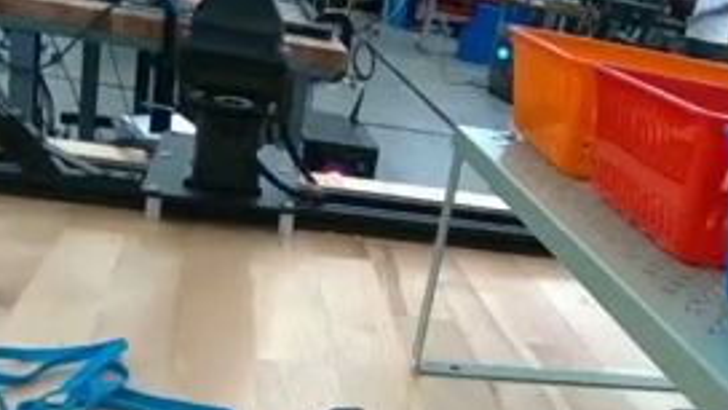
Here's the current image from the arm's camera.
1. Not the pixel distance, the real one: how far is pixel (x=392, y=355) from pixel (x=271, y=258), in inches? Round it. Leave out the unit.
6
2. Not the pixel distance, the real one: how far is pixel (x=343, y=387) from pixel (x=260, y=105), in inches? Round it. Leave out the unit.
12
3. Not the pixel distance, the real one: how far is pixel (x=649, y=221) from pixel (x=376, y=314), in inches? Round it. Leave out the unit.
12
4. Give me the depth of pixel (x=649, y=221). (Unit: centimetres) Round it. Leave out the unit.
34
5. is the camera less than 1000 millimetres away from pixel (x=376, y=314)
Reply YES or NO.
YES
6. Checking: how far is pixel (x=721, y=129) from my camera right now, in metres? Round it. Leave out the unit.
0.30
